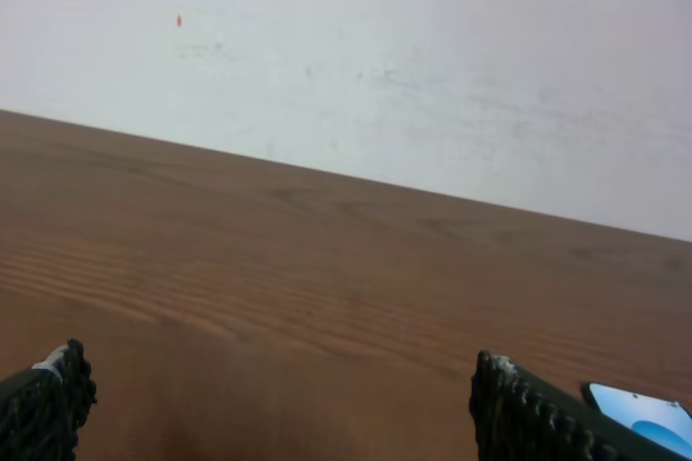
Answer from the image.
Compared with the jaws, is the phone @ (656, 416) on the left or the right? Right
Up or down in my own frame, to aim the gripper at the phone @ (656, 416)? Down
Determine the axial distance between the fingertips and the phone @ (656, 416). Approximately 14.5 centimeters
